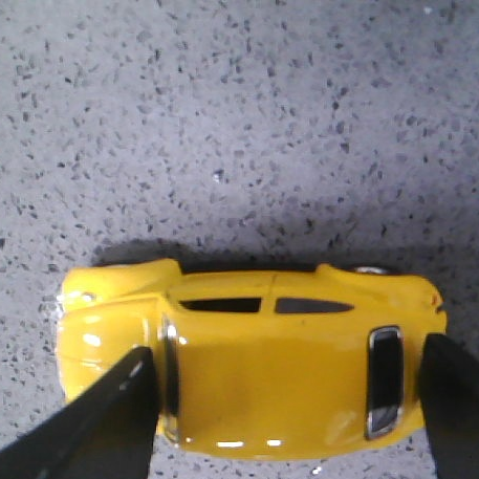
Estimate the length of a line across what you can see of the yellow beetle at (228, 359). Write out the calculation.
True size ~ 8.5 cm
Endpoints: (56, 354), (418, 366)
Size in the image = sqrt((418 - 56)**2 + (366 - 354)**2) = 362 px
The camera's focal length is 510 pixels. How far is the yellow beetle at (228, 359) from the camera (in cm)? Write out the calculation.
Depth = focal length * true size / size in the image = 510 * 8.5 / 362 = 12.0 cm
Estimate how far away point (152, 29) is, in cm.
14.3
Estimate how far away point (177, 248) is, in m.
0.149
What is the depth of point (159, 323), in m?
0.116
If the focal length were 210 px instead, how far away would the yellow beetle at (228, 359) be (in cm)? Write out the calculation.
Depth = focal length * true size / size in the image = 210 * 8.5 / 362 = 4.9 cm
